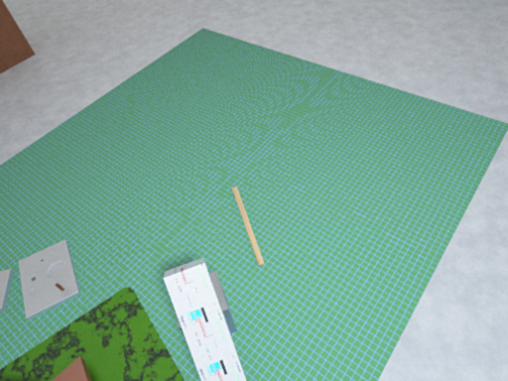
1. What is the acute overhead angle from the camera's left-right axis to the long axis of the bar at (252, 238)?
73 degrees
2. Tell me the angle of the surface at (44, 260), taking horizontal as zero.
0 degrees
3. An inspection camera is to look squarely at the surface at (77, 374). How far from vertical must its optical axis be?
34 degrees
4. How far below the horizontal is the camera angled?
51 degrees
